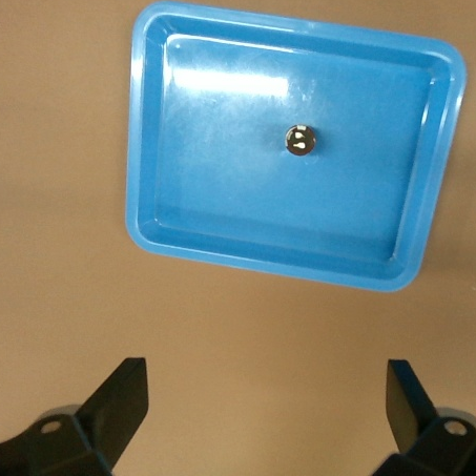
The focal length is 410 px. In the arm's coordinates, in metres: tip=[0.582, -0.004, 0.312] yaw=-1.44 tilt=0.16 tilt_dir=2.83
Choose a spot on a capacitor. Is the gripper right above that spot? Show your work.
Capacitor: at (302, 138)
Spot straight below the gripper: (301, 218)
Error right in the picture ≈ 0.004 m
Error up in the picture ≈ 0.092 m
Picture right, in the arm's axes = (cos(yaw), sin(yaw)) = (cos(-1.44), sin(-1.44)) = (0.130, -0.991)
Picture up, in the arm's axes = (-sin(yaw), cos(yaw)) = (0.991, 0.130)
Move = error right · picture right + error up · picture up = 0.004 · (0.130, -0.991) + 0.092 · (0.991, 0.130) = (0.092, 0.008) m
Target = tip + move = (0.582, -0.004) + (0.092, 0.008) = (0.674, 0.004) m
Length of the move = √(0.092² + 0.008²) = 0.092 m
Lined up (within 0.02 m)? 0.092 ≥ 0.02, so no
